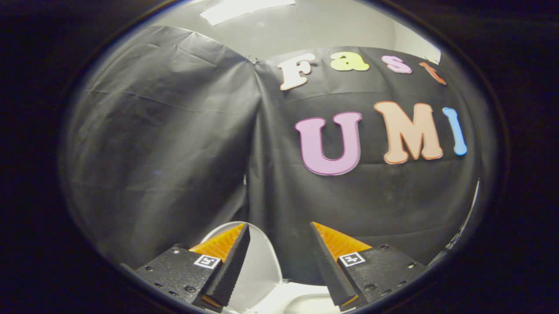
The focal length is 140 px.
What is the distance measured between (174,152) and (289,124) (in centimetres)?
55.0

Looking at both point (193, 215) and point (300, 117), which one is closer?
point (193, 215)

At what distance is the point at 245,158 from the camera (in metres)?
0.687

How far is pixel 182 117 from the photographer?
499 millimetres

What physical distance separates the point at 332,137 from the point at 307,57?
0.838 metres

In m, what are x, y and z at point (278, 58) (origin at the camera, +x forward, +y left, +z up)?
(0.983, 0.015, 1.029)

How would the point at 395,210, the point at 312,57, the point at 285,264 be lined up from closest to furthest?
the point at 395,210 < the point at 285,264 < the point at 312,57

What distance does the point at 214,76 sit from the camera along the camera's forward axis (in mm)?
701

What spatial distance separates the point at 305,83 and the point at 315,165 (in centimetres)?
56.8

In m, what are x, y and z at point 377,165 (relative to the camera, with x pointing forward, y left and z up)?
(0.456, -0.377, -0.034)

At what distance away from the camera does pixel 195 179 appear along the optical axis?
0.445 meters

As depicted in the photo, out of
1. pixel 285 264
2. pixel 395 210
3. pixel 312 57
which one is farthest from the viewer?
pixel 312 57

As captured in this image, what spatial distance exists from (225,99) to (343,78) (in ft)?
2.207

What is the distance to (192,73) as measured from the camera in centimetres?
56.3

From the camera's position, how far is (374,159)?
0.467m

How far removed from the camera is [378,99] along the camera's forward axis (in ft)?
1.637

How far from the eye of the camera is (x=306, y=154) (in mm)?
614

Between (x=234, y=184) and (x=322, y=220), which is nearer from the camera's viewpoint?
(x=322, y=220)

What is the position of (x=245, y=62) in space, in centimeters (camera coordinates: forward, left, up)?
(100.3, 32.1, 101.1)

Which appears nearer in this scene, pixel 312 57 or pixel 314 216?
pixel 314 216

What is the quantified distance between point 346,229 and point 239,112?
0.798 metres

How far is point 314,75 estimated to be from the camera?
2.353 ft

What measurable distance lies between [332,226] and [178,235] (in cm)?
57.5
